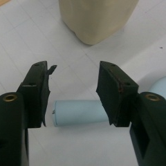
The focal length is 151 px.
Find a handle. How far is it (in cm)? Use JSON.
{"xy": [76, 113], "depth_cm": 16.3}
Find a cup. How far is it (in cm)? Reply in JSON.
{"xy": [97, 16], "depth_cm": 15.7}
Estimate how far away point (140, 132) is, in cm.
7.2
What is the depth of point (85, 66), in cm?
21.1
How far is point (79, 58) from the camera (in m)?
0.214
